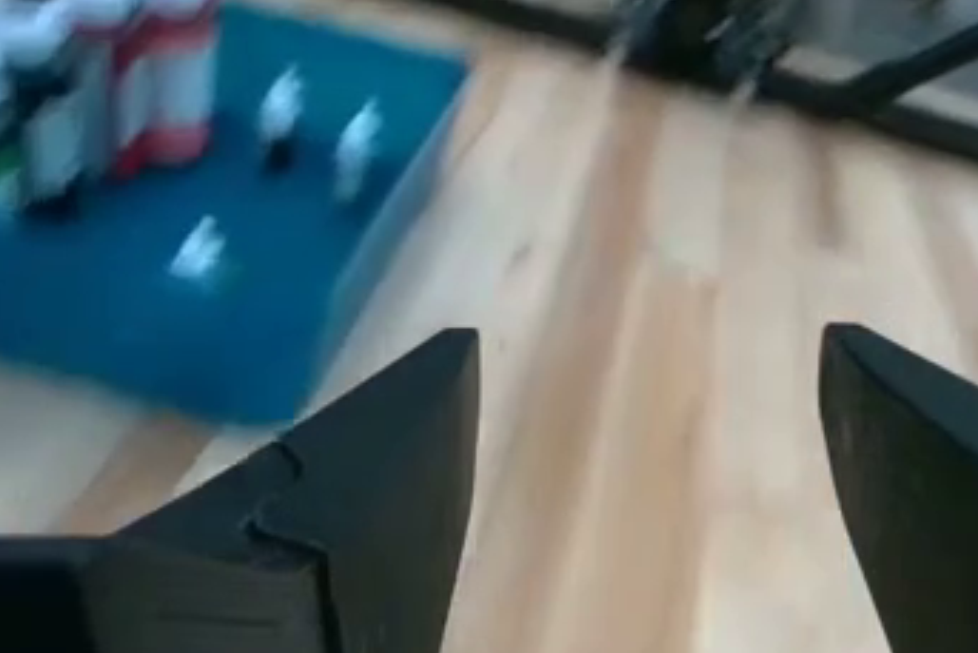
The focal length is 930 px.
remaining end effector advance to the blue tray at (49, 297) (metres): 0.178
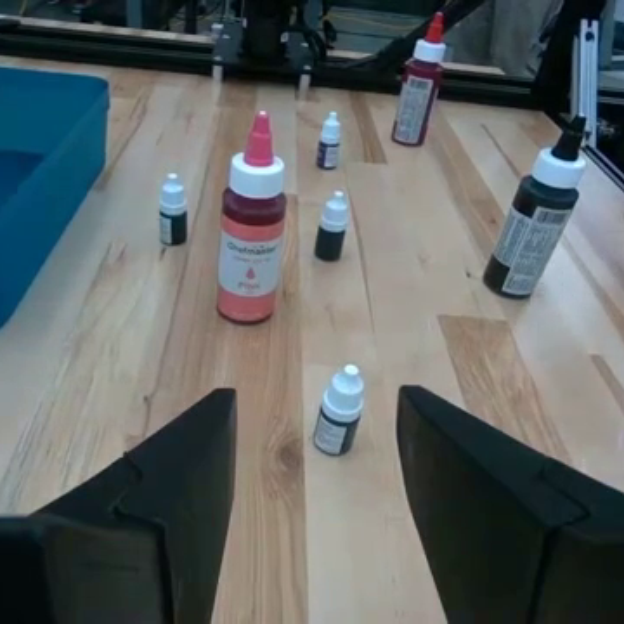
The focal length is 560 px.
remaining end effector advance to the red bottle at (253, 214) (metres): 0.196
